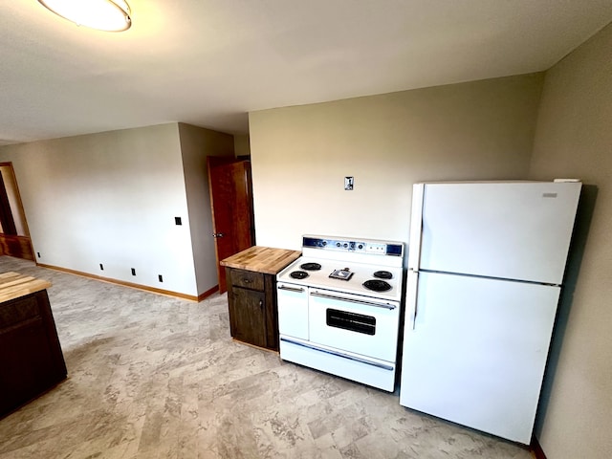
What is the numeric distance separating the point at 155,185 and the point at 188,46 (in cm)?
249

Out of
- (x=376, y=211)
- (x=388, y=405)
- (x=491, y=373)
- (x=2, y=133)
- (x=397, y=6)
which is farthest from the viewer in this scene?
(x=2, y=133)

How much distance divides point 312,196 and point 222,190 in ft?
4.87

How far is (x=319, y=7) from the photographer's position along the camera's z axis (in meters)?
1.02

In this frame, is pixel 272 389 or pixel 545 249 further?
pixel 272 389

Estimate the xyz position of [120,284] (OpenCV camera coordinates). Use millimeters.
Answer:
(-3106, 918, 4027)

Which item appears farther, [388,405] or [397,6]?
[388,405]

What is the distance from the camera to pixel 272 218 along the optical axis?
281cm

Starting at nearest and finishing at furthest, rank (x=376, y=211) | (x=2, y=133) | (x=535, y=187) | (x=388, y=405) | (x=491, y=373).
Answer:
(x=535, y=187)
(x=491, y=373)
(x=388, y=405)
(x=376, y=211)
(x=2, y=133)

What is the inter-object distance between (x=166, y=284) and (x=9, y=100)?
2508 mm

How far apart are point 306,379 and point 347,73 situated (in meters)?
2.47

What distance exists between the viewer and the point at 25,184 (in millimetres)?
4504

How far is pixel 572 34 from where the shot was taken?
4.13ft

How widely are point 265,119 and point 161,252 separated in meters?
2.45

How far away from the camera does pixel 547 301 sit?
132 centimetres

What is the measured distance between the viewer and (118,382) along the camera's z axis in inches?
82.7

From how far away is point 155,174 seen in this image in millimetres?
3252

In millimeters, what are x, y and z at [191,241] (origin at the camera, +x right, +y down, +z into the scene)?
(-1555, 163, 3281)

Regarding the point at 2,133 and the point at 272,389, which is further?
the point at 2,133

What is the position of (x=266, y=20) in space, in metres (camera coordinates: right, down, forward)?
(-0.18, -0.96, 1.11)

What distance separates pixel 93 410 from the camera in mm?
1831

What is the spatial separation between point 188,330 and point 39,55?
2.61 metres

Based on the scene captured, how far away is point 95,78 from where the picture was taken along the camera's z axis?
1653 mm
